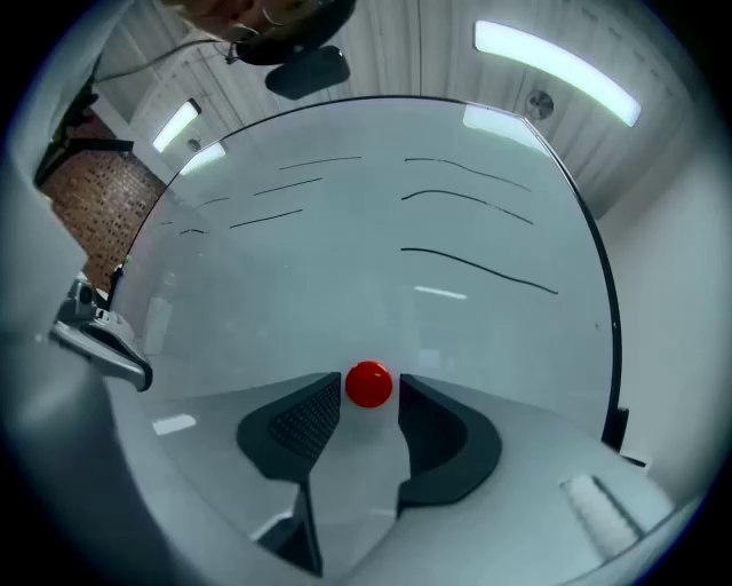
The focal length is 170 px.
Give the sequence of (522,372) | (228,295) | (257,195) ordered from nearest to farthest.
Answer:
(522,372), (228,295), (257,195)

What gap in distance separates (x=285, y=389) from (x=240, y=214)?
0.241m

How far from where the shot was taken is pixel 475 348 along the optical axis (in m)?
0.136

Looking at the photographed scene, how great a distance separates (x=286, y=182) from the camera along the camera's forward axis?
207 millimetres

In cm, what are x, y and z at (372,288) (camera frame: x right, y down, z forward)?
(0.3, -0.1, 15.8)

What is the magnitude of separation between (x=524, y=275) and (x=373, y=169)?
0.728 feet

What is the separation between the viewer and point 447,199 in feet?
0.593

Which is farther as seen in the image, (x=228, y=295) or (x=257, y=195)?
(x=257, y=195)

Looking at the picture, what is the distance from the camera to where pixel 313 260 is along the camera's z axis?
17.0cm

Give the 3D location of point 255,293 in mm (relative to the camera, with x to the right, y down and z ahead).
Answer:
(-120, 4, 164)

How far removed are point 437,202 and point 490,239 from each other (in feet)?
0.241

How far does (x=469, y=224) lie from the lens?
170 mm

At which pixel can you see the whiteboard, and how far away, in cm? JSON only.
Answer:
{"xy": [378, 287], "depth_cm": 15.8}

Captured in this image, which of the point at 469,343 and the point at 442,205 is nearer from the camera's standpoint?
the point at 469,343

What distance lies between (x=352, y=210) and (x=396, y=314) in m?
0.125

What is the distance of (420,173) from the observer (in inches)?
7.69

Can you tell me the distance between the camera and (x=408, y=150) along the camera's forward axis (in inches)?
8.37

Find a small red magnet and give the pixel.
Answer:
(370, 386)

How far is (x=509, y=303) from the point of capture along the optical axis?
14.3 cm
